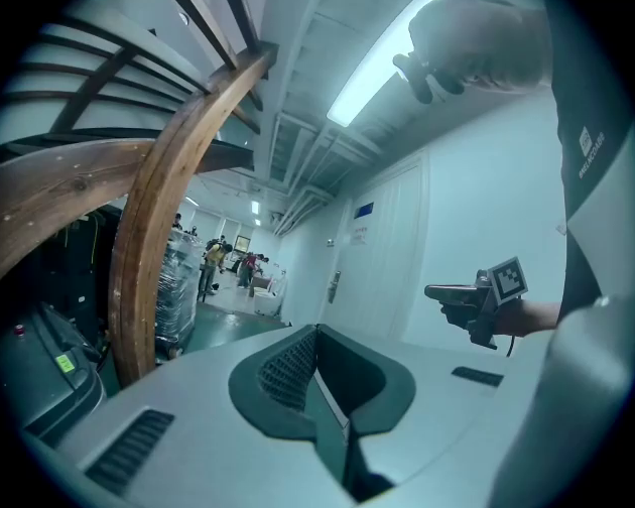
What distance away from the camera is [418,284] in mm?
744

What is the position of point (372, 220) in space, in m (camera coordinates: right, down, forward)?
(0.470, -0.290, 1.257)

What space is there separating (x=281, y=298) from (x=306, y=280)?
1.13m

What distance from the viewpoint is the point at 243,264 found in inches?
138.29

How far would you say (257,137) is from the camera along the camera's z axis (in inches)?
53.99

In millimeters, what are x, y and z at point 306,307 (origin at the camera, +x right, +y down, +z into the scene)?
(-136, 696, 1910)

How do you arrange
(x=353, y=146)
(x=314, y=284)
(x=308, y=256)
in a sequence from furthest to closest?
(x=308, y=256)
(x=314, y=284)
(x=353, y=146)

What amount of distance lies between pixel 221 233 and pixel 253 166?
2.00 meters

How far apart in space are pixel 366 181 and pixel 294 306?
1.97 metres

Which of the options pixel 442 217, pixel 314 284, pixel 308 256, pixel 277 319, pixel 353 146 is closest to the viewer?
pixel 442 217

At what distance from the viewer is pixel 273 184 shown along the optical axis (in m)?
2.31

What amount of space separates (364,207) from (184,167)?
137.5 centimetres

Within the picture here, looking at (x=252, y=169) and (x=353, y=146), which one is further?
(x=252, y=169)

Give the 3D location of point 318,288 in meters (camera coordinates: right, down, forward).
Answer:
(0.006, 0.411, 1.780)

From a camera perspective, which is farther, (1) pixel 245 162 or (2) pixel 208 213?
(2) pixel 208 213

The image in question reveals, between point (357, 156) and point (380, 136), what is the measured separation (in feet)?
1.05

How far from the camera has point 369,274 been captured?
1122 millimetres

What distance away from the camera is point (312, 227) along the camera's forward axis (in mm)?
2520

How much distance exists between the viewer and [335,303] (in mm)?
1408

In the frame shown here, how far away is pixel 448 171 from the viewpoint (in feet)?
2.28

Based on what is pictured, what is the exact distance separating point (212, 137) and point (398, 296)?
49.93 inches

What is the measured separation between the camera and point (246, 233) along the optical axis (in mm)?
3450
